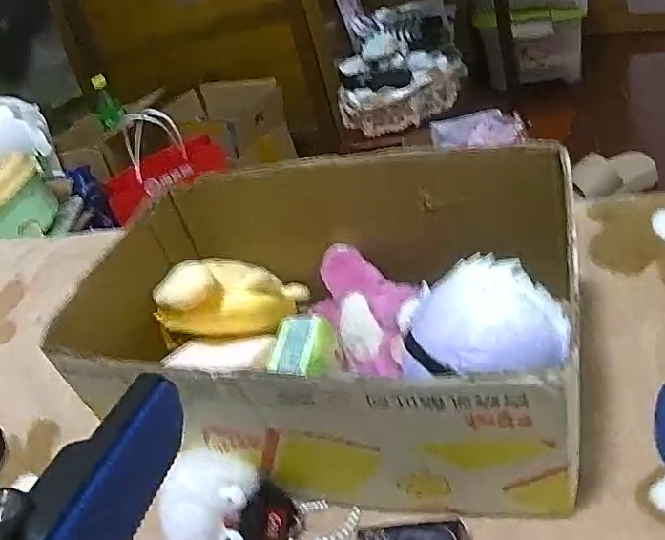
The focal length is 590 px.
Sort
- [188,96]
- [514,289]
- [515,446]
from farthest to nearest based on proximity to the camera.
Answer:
[188,96], [514,289], [515,446]

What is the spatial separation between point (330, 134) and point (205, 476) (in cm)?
128.8

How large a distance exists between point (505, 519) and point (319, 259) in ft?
0.615

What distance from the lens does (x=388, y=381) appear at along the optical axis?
7.63 inches

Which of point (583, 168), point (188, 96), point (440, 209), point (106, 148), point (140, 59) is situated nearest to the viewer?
point (440, 209)

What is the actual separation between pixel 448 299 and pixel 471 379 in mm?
61

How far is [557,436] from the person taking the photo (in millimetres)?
195

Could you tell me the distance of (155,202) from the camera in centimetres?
35.2

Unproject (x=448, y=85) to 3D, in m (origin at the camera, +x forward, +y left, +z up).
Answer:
(1.259, -0.257, 0.414)

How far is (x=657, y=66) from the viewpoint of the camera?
1.471 metres

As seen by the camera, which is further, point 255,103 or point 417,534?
point 255,103

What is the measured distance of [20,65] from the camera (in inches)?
65.26

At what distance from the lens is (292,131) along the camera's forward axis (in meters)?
1.518

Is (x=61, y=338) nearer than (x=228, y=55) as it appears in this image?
Yes

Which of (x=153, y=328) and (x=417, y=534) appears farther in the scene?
(x=153, y=328)

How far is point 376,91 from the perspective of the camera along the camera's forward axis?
1.231m

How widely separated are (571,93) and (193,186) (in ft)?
4.567

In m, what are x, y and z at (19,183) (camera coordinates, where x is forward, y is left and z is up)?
(0.892, 0.536, 0.131)

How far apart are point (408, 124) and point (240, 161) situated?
14.57 inches

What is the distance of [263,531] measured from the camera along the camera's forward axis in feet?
0.852

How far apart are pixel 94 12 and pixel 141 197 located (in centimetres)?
79.3

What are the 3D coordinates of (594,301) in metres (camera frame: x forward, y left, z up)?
(0.326, -0.155, -0.021)

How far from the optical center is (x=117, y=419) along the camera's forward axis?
9.9 cm
